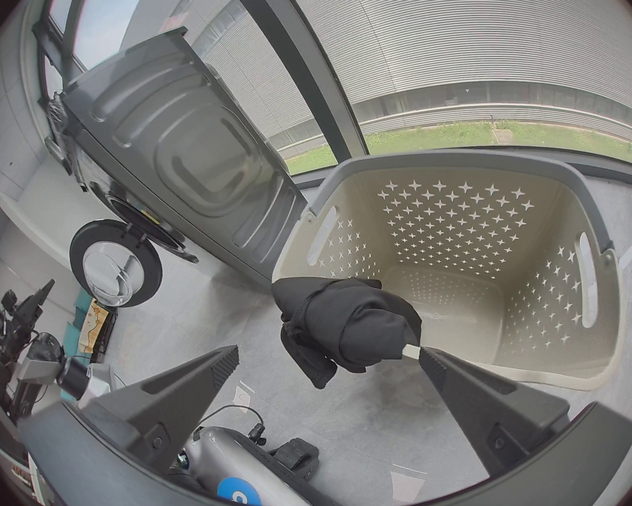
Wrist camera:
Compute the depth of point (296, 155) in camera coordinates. 35.7 in
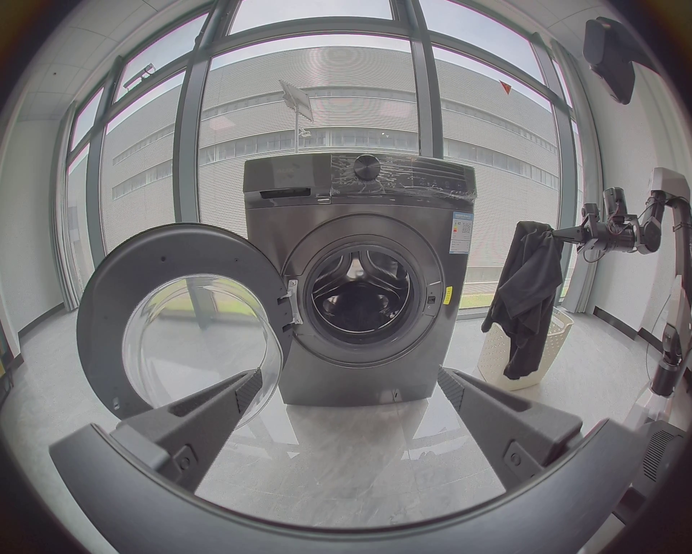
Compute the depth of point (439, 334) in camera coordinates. 21.2 in
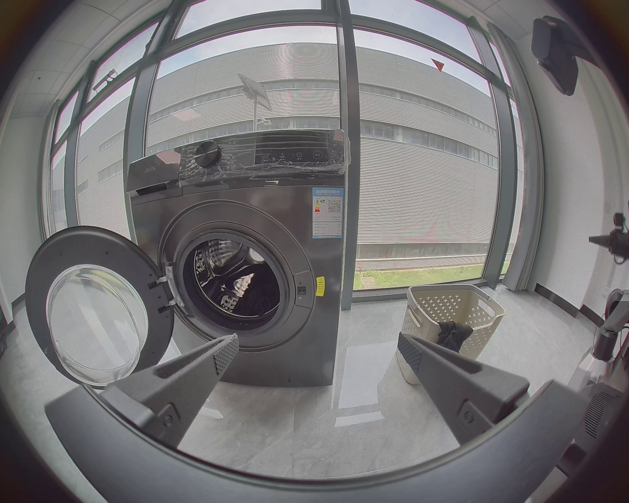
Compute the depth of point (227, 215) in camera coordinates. 14.2 in
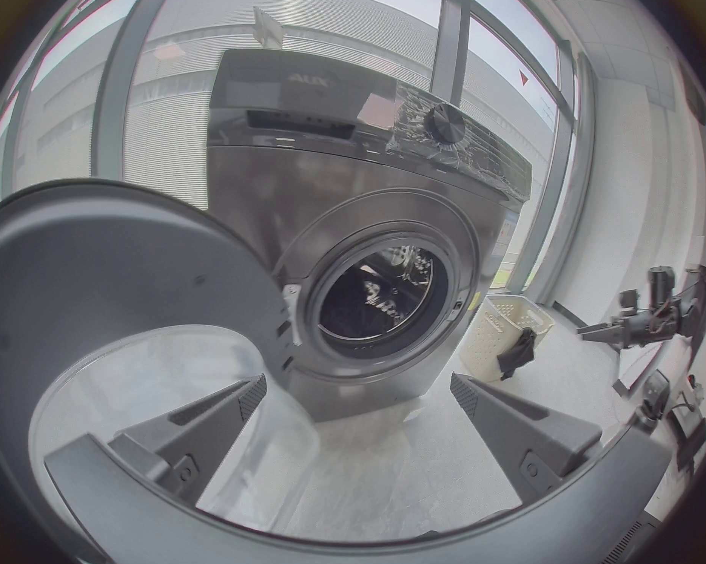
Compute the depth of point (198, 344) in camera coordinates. 4.9 in
